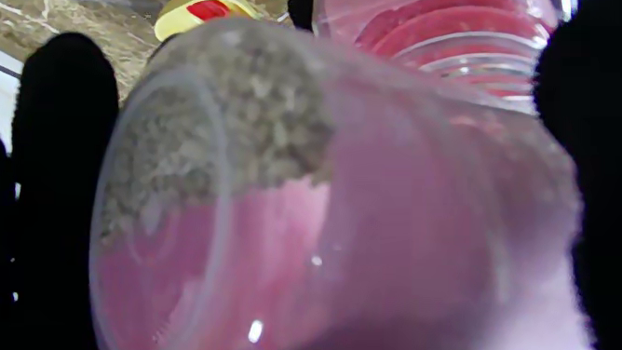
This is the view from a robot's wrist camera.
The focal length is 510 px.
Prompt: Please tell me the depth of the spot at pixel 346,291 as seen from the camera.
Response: 2.8 in.

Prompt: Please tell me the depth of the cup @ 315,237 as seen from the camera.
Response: 2.8 in.

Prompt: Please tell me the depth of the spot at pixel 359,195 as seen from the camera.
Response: 2.9 in.

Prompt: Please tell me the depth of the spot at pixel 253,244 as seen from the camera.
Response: 2.8 in.

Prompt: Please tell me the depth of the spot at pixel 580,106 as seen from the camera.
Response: 2.8 in.

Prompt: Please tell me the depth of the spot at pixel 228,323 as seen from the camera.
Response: 2.8 in.

